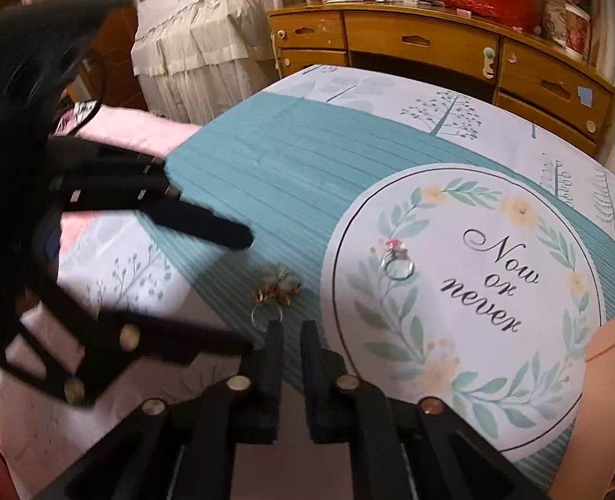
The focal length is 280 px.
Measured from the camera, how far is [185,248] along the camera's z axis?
0.18 metres

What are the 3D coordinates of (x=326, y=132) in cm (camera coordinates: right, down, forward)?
(1.8, -10.9, 24.2)

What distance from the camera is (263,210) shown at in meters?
0.19

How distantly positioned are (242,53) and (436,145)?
1.07m

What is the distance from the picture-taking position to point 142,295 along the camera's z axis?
165 millimetres

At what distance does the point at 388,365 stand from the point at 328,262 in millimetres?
67

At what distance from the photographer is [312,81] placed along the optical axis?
0.33 metres

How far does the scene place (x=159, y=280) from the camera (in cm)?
17.1

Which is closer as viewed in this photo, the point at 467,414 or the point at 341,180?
the point at 467,414

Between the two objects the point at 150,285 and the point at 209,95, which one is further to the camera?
the point at 209,95

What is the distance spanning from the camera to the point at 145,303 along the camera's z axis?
0.16 meters

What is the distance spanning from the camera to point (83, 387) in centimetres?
5.6

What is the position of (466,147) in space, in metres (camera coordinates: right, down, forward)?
(0.142, -0.090, 0.205)

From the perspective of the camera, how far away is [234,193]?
210 millimetres

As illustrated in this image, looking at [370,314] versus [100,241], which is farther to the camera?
[100,241]

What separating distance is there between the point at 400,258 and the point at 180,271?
13.9 cm

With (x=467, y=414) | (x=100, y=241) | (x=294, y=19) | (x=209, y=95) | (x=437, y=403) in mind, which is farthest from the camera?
(x=209, y=95)

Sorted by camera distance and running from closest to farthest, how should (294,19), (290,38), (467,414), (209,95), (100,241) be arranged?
(467,414) → (100,241) → (294,19) → (290,38) → (209,95)

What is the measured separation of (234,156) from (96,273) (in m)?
0.16

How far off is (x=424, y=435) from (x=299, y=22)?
1.10 m

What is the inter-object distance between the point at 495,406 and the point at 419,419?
74 mm

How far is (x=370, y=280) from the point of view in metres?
0.15

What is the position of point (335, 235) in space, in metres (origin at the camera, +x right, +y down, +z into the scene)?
(0.017, -0.009, 0.170)
